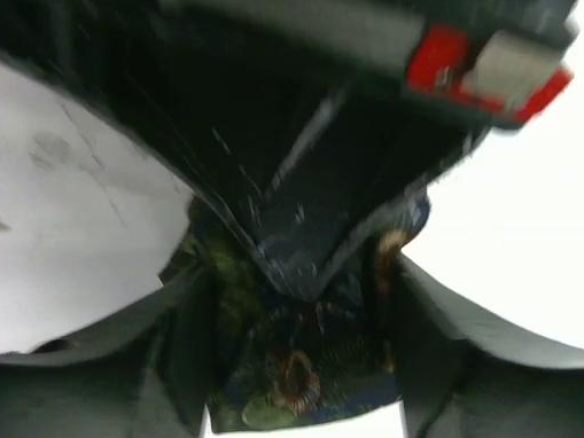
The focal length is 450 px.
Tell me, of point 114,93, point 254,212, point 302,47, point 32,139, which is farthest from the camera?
point 32,139

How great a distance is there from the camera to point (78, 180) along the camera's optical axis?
6.17 inches

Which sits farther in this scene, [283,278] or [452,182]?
[452,182]

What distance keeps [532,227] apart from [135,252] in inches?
6.09

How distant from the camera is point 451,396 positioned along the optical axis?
0.08 metres

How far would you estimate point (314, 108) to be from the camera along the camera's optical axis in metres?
0.08

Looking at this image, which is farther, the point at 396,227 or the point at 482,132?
the point at 396,227

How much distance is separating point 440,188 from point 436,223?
0.01 metres

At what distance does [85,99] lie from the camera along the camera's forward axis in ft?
0.23

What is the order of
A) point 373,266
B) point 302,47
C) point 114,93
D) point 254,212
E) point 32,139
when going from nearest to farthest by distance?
1. point 302,47
2. point 114,93
3. point 254,212
4. point 373,266
5. point 32,139

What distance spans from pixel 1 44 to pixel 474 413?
0.288 feet

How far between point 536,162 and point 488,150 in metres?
0.02

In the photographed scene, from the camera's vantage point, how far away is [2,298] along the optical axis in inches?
6.47

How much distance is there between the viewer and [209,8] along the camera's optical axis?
1.90 inches

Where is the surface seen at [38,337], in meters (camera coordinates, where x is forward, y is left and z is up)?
(0.169, 0.093, -0.044)

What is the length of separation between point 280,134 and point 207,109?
0.01 meters

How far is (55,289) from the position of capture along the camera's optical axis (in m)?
0.17

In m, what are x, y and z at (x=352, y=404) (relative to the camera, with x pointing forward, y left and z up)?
(0.134, -0.018, -0.055)

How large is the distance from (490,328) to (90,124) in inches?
5.36

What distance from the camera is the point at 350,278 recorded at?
0.13m

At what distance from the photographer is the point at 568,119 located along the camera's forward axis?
0.554 ft

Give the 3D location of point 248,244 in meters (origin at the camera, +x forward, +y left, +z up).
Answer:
(0.110, 0.010, -0.006)

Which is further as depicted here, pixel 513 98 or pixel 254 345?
pixel 254 345
